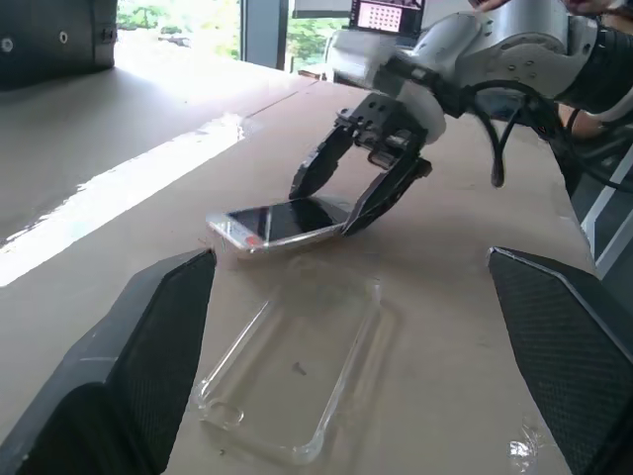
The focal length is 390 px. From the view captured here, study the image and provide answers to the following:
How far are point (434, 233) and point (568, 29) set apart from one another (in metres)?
0.17

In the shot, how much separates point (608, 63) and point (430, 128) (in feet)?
0.44

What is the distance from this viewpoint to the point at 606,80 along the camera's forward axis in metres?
0.28

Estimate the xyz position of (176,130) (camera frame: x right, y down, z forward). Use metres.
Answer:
(-0.152, -0.118, 0.418)

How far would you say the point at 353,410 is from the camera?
0.595 ft

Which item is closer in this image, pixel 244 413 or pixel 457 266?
pixel 244 413

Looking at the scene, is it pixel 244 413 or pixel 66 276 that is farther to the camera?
pixel 66 276

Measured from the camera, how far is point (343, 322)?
0.748ft

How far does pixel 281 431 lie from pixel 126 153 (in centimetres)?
29.9

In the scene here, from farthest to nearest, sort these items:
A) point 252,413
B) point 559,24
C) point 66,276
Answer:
point 559,24 > point 66,276 > point 252,413

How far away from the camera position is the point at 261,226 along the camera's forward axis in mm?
278

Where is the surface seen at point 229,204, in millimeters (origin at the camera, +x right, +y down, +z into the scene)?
(-70, -28, 311)

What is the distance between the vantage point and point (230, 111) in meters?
0.49

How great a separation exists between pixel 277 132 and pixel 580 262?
12.98 inches

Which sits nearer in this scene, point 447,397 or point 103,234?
point 447,397

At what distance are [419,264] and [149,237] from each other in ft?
0.62

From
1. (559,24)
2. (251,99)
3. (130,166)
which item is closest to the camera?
(559,24)

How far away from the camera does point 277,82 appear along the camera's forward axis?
63.2cm

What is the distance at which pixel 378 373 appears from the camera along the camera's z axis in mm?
201

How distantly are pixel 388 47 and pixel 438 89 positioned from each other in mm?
49

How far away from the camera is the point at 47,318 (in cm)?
19.5

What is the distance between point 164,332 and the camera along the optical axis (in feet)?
0.23

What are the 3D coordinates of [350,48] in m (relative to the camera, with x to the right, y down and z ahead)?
(0.022, -0.129, 0.262)
